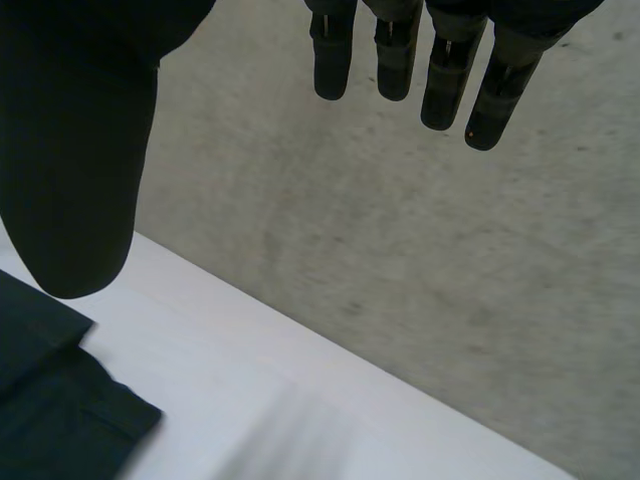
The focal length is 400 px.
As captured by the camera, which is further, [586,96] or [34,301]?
[586,96]

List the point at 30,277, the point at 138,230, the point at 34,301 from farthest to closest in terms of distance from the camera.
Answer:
the point at 138,230 > the point at 30,277 > the point at 34,301

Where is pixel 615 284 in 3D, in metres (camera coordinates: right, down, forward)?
(0.428, 0.065, 0.571)

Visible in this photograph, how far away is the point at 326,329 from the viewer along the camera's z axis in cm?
69.6

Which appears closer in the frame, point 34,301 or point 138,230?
point 34,301

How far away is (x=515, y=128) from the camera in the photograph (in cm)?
58.2

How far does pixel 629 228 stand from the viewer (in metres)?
0.56

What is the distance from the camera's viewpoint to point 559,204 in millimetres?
579

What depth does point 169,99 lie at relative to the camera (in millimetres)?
729

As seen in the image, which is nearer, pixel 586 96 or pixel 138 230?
pixel 586 96

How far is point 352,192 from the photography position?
2.160ft

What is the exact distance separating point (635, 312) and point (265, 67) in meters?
0.69

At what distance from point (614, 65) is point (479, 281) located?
0.35 m

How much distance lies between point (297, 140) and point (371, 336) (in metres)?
0.36

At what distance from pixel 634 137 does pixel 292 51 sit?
0.52 metres

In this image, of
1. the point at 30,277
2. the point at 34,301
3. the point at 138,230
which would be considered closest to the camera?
the point at 34,301

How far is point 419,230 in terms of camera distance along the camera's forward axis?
0.64 metres

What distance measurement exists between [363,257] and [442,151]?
211 mm

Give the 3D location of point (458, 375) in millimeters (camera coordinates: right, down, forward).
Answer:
(227, 221, 648)

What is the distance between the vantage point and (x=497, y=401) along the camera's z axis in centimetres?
63.8

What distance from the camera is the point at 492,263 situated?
614 mm

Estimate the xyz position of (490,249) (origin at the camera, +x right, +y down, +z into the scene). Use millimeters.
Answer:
(264, 15, 612)

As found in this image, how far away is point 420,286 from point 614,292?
0.27 metres
